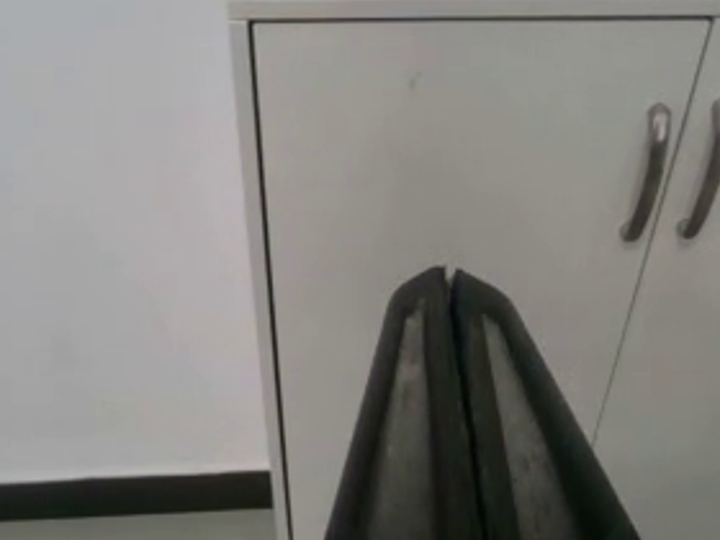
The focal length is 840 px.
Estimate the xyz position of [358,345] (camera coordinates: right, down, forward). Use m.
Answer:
(-0.001, 0.051, 0.561)

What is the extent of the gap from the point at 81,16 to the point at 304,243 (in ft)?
1.11

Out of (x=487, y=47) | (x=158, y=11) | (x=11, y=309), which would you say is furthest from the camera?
(x=11, y=309)

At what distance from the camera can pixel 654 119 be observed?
0.48 m

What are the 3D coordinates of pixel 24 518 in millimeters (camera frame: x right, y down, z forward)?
(-434, 322, 1075)

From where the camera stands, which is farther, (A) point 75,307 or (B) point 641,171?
(A) point 75,307

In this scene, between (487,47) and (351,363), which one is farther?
(351,363)

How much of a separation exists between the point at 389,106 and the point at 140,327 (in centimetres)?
54.0

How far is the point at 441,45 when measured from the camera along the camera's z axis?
17.40 inches

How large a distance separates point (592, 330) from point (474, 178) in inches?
6.38

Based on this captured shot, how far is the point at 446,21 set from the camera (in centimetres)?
43.5

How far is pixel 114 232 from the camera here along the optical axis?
0.84 m

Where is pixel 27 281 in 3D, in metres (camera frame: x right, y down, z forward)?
(-0.338, 0.013, 0.864)

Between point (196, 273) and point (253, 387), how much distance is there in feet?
0.57

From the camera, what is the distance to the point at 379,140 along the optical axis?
47.1cm

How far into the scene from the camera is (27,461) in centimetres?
102.7

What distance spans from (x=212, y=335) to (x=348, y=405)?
367 mm

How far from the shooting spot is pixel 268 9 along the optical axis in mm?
419

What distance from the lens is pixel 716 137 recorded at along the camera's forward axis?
49.2cm

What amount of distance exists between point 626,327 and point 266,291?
25.5 cm

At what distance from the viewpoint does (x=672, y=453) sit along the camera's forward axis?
2.233 ft

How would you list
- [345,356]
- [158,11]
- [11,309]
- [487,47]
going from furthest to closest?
[11,309], [158,11], [345,356], [487,47]

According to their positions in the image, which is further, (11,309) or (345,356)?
(11,309)
